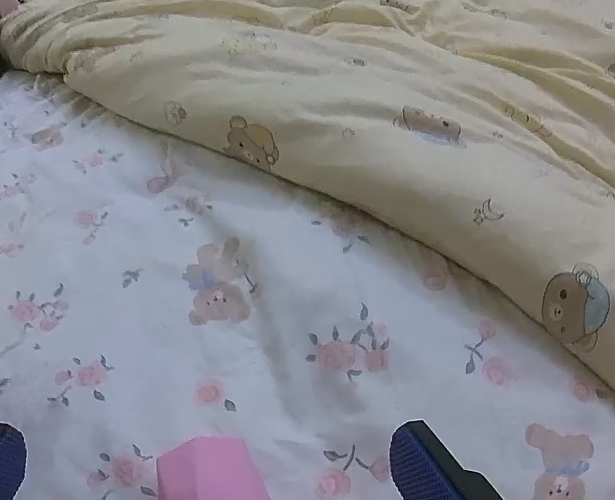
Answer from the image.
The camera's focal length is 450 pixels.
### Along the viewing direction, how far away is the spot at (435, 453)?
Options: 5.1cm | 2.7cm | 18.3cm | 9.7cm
9.7cm

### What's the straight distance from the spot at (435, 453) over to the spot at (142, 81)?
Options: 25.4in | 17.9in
17.9in

